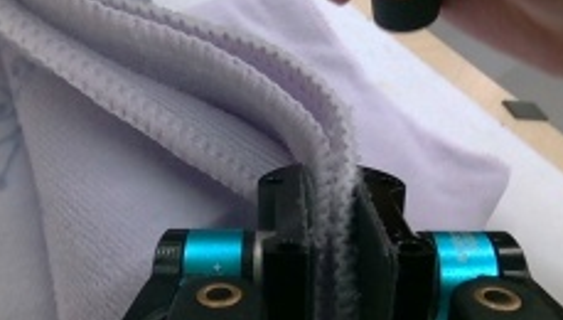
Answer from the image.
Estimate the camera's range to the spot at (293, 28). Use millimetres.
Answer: Roughly 345 millimetres from the viewpoint.
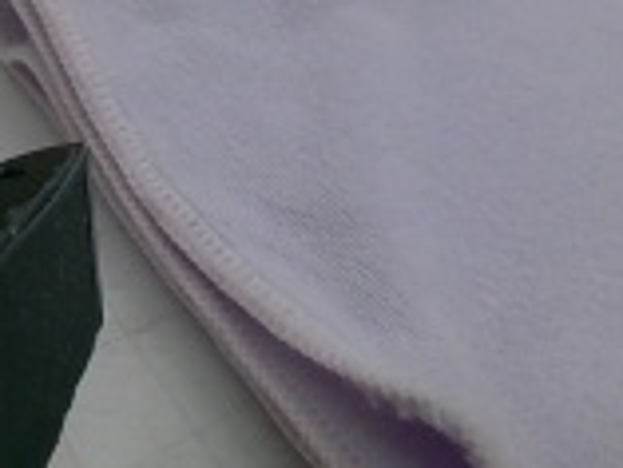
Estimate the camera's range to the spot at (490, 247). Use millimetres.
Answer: Roughly 190 millimetres from the viewpoint.
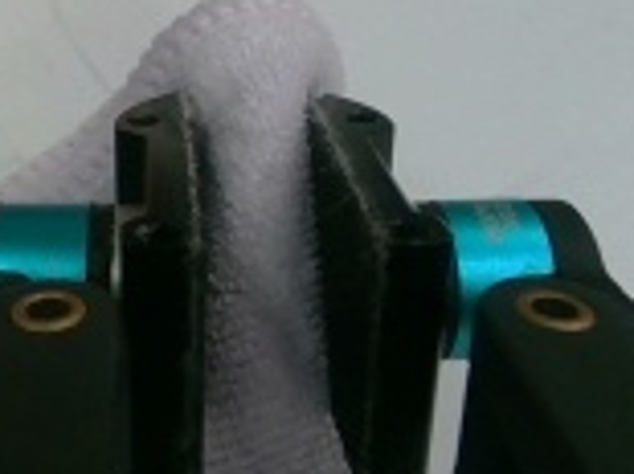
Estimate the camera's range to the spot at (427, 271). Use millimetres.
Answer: Roughly 80 millimetres from the viewpoint.
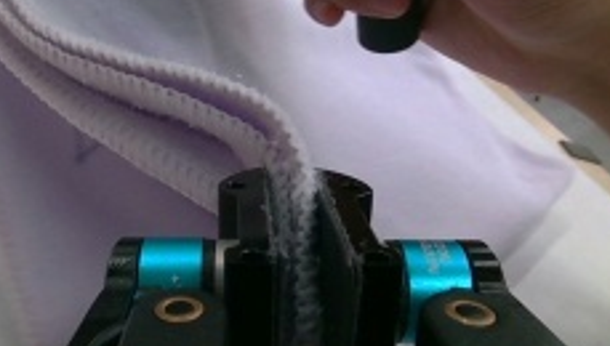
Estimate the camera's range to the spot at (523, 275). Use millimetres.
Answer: Roughly 325 millimetres from the viewpoint.
